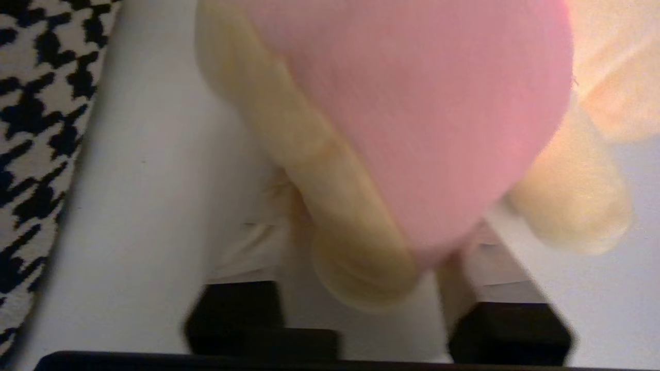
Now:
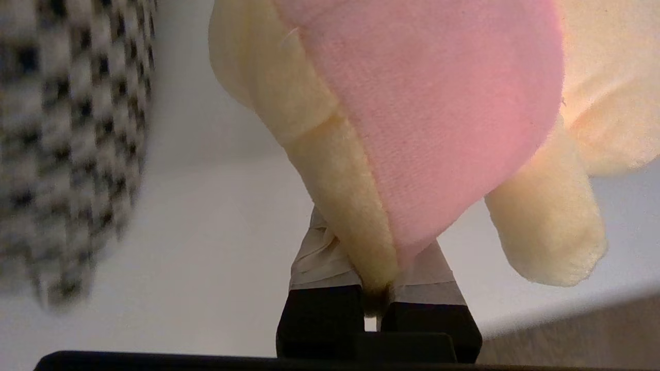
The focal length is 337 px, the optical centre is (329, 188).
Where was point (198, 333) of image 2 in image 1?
out of view
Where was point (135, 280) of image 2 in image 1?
out of view
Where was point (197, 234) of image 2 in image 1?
out of view
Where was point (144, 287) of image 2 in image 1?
out of view
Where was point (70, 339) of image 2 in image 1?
out of view
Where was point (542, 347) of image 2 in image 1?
out of view
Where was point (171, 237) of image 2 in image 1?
out of view
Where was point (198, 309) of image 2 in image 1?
out of view
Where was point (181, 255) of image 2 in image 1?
out of view
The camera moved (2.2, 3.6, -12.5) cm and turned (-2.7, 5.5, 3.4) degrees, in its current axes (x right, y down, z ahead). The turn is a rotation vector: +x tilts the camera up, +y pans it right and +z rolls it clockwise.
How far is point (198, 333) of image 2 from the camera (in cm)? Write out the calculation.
Same point in image 1: out of view, so can't triangulate
Depth by eye ≈ 19.9 cm
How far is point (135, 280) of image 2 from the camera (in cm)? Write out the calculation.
Same point in image 1: out of view, so can't triangulate
Depth by eye ≈ 19.9 cm
